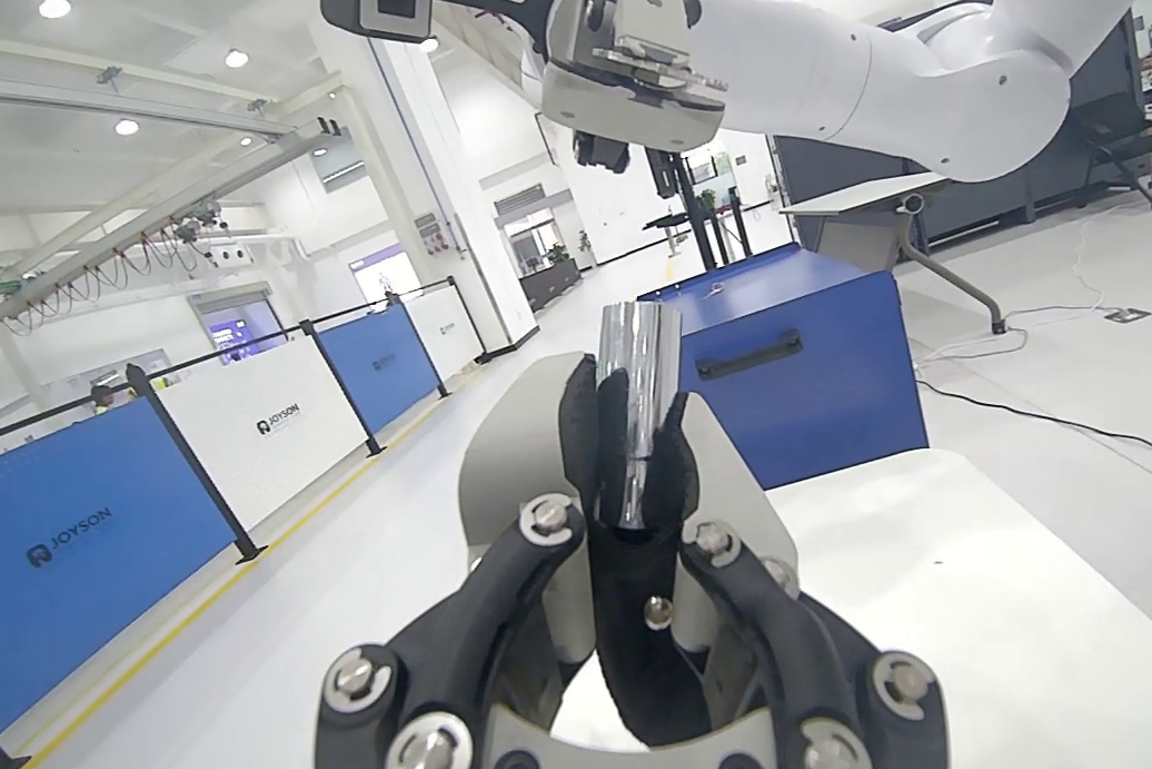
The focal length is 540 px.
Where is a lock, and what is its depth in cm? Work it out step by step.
Position in the image: (637, 345)
Opposite edges: (630, 526), (640, 301)
Apparent span = √((640 - 630)² + (526 - 301)²) = 225 px
Physical span ≈ 5.2 cm
Distance = focal length · physical span / apparent span = 540 · 5.2 / 225 = 12.5 cm
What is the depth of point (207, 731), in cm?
163.9
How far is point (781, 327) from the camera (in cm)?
70.0
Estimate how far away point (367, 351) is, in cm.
473.0
